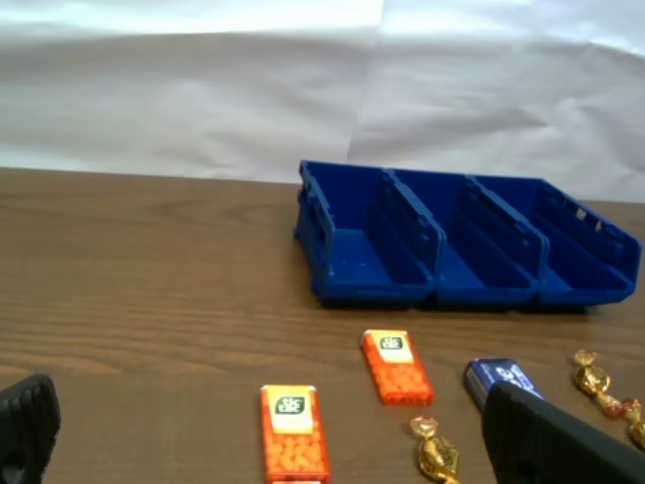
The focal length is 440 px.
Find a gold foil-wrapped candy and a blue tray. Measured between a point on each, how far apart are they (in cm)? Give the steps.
Gold foil-wrapped candy: at (438, 453), depth ≈ 27.1 cm
Blue tray: at (417, 235), depth ≈ 40.3 cm
Offset in the image plane ≈ 14.1 cm
Depth offset = 40.3 - 27.1 = 13.2 cm
Total distance = √(offset in the image plane² + depth offset²) = √(14.1² + 13.2²) = 19.3 cm
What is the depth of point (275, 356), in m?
0.343
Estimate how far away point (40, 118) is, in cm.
55.5
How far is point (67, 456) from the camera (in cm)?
25.6
